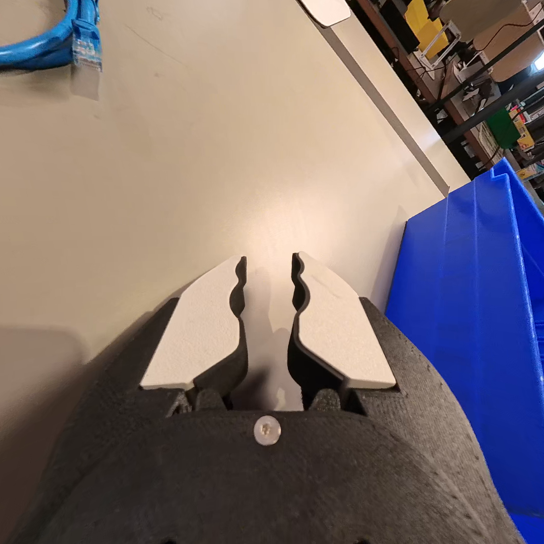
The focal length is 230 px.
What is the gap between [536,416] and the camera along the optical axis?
0.10 metres

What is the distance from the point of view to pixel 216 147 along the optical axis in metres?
0.18

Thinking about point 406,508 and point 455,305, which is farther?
point 455,305

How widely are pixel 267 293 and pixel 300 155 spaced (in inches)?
5.89

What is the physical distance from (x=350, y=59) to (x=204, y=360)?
484 millimetres

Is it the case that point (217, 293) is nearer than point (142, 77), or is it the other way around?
point (217, 293)

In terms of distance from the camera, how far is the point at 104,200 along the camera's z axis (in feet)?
0.41

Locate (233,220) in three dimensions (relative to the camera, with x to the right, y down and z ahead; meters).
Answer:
(-0.029, -0.037, 0.167)

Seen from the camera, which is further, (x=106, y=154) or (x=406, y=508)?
(x=106, y=154)

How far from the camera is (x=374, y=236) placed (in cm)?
25.8

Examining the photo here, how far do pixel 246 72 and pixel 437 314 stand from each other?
0.896 feet

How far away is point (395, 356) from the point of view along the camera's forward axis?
70 millimetres

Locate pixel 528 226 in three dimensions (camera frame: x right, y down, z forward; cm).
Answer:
(28.4, -5.1, 25.5)

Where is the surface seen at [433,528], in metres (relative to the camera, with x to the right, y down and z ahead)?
(0.027, 0.042, 0.038)

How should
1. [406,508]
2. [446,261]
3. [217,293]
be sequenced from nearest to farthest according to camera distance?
1. [406,508]
2. [217,293]
3. [446,261]

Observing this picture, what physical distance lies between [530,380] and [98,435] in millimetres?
169

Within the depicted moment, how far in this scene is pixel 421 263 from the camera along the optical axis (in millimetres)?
228

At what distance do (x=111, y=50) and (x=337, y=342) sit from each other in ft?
0.75

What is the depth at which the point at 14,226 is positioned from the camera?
104 mm

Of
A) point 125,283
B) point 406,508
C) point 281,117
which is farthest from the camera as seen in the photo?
point 281,117

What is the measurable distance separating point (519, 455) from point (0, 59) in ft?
0.97

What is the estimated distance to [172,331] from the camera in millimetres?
79

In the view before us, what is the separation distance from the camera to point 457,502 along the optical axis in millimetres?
40
